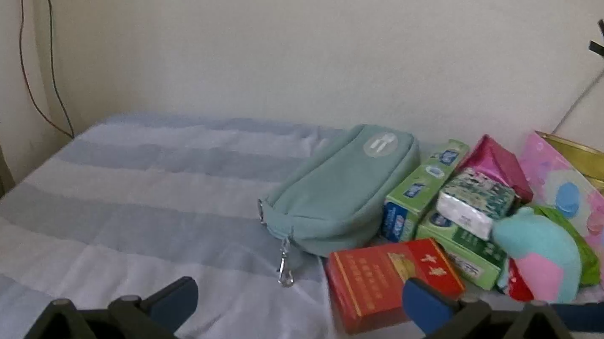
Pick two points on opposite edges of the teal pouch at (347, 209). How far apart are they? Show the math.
Real size ≈ 8.5 cm
Edge pixels: (308, 159), (371, 238)
Apparent size = √((371 − 308)² + (238 − 159)²) = 101 px
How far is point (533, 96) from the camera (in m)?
0.380
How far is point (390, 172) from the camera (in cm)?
26.7
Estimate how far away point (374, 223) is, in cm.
24.0
